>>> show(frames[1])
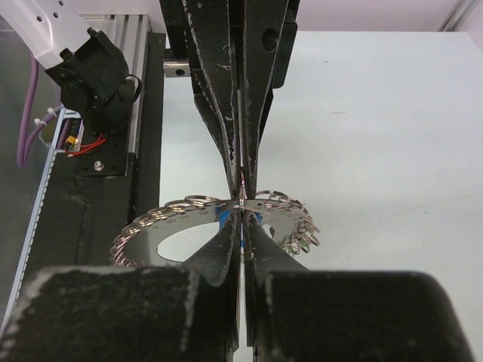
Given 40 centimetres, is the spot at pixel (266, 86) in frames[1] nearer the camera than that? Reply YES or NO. YES
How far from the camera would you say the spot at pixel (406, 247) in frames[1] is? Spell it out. forty-two centimetres
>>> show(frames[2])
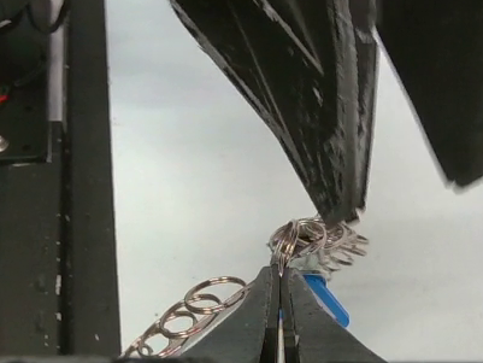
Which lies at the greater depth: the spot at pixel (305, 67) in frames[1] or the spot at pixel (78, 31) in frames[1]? the spot at pixel (305, 67) in frames[1]
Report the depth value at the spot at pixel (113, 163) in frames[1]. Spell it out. forty-four centimetres
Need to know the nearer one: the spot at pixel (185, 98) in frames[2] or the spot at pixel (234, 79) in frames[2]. the spot at pixel (234, 79) in frames[2]
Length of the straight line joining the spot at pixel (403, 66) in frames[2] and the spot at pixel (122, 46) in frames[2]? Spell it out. forty centimetres
